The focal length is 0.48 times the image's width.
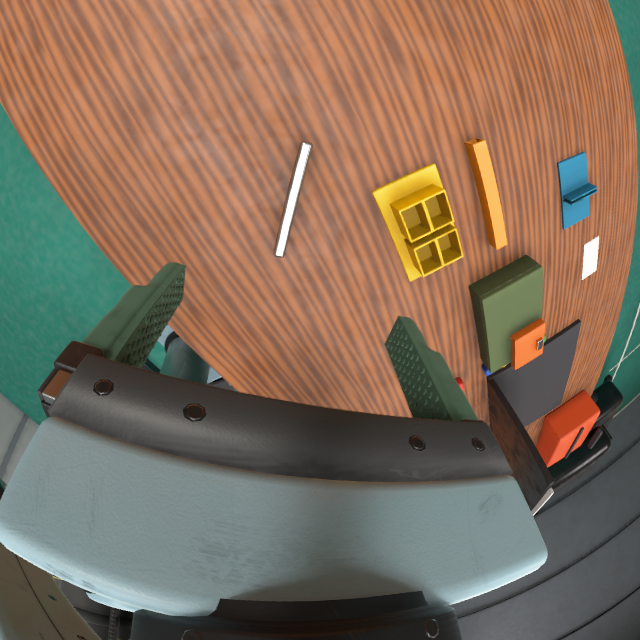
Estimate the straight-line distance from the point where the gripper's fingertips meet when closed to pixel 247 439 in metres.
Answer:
0.102

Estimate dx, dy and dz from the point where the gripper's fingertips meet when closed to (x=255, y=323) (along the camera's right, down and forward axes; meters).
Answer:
(-0.090, 0.012, 0.330)

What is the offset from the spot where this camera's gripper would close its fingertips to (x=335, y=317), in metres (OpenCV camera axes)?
(0.039, 0.003, 0.344)

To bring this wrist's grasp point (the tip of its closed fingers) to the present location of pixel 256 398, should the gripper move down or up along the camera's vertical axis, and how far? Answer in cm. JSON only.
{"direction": "down", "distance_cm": 2.4}

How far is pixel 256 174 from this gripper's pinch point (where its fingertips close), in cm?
27.1

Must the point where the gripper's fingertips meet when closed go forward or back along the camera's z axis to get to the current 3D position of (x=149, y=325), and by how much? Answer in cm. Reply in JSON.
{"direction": "back", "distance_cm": 5.1}

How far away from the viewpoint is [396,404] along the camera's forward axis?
66.7cm

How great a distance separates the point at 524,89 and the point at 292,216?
0.414 meters

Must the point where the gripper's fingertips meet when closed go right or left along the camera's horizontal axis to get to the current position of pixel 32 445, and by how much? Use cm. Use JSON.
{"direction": "left", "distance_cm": 3.6}

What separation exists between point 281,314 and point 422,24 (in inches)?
18.82

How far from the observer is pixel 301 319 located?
19.26 inches

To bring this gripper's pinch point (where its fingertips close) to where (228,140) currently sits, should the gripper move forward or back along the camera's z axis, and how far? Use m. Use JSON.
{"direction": "forward", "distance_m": 0.163}

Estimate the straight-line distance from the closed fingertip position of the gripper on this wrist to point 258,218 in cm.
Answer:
27.2

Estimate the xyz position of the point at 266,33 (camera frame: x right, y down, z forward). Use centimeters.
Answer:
(-6.2, -33.4, 23.9)

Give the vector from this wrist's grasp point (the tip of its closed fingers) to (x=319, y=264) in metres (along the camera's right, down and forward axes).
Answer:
(0.013, -0.074, 0.284)

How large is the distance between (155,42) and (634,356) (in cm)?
518.0

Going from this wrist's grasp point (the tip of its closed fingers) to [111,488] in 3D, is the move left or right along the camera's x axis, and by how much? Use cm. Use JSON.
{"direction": "left", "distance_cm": 1.9}

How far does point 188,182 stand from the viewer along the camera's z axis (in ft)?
1.107

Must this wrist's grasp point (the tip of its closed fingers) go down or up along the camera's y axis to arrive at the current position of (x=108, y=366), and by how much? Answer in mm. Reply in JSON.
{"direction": "down", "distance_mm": 17}

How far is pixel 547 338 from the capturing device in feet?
2.054
